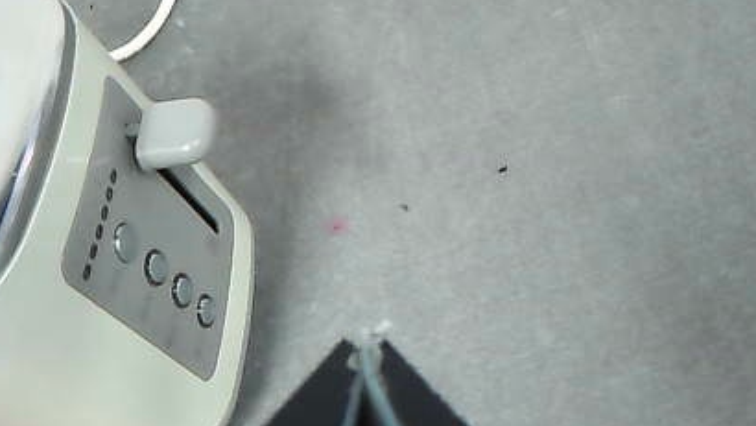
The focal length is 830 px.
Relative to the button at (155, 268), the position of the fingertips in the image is lower.
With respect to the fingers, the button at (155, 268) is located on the left.
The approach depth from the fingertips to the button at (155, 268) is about 6.5 inches.
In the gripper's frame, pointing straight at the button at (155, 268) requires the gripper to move down.
